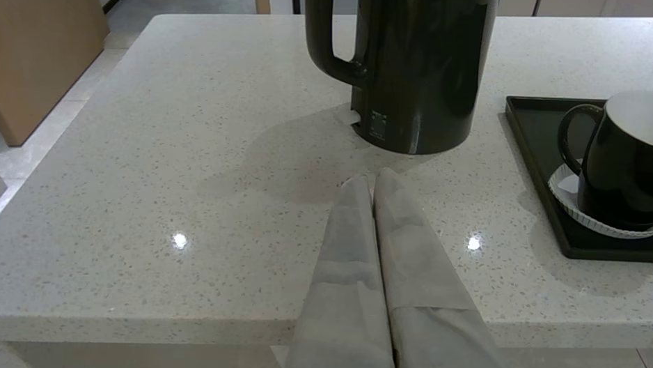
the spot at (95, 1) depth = 88.1 inches
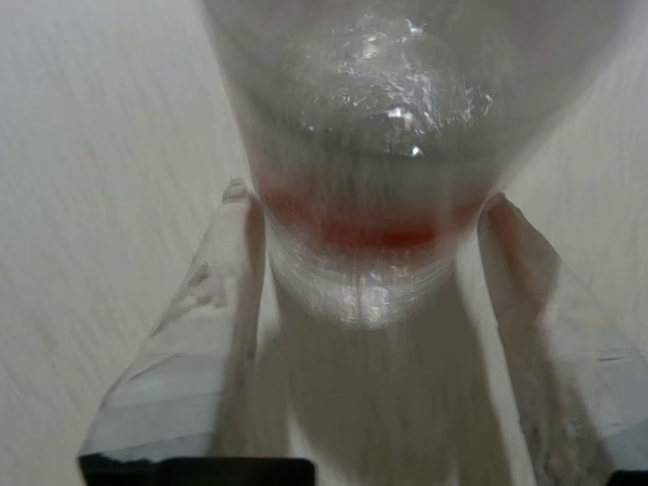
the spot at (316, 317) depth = 5.9 inches
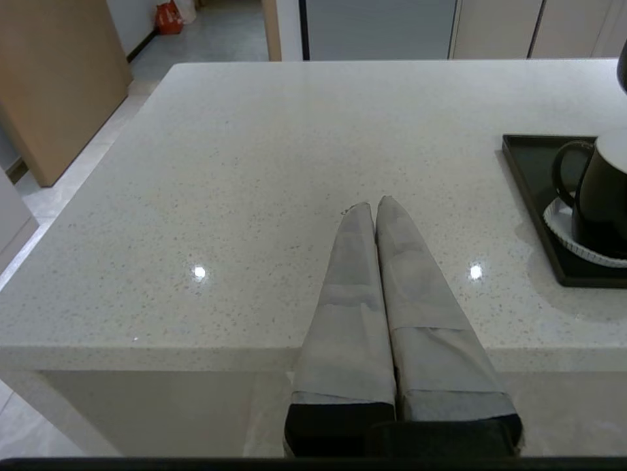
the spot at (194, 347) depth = 13.0 inches
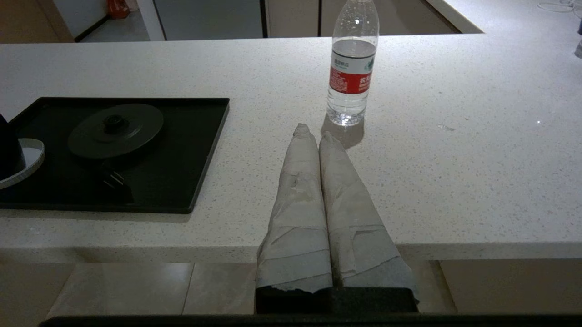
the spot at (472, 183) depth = 14.7 inches
